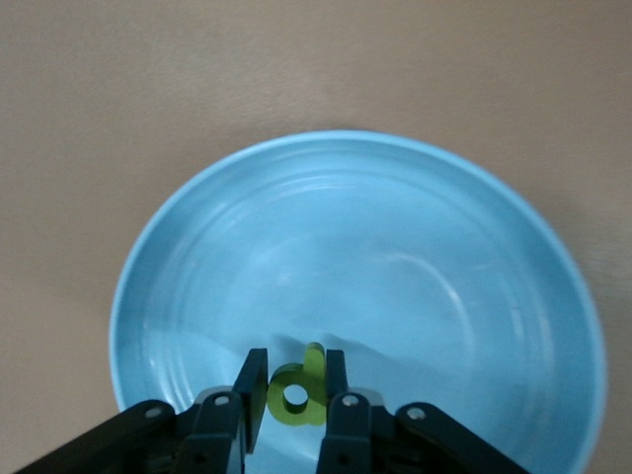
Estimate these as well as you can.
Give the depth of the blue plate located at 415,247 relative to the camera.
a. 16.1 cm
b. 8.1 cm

a

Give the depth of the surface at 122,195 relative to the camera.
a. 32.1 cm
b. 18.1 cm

b

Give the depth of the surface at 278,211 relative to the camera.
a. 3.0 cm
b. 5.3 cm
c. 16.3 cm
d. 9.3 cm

c

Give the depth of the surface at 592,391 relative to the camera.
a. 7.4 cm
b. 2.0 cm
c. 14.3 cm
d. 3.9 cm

c

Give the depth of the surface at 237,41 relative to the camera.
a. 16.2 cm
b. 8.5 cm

a

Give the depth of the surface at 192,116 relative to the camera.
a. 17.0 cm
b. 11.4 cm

a

